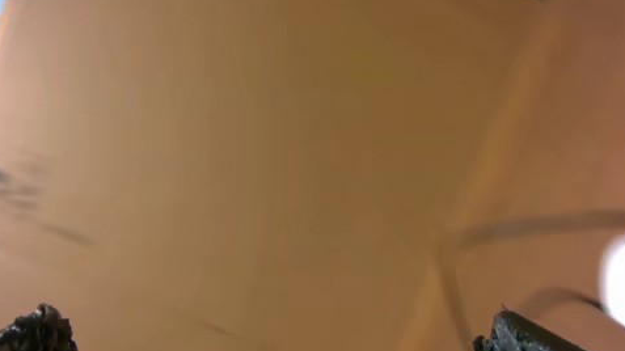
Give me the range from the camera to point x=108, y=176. About 65.0 centimeters from the camera.
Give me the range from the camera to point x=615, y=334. About 34.5 centimeters from the camera.
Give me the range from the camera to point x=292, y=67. About 66.0 centimeters from the camera.
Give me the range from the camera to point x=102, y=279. About 65.5 centimeters from the camera.
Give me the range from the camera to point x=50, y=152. About 64.2 centimeters from the camera.
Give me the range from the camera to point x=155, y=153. About 65.2 centimeters from the camera.
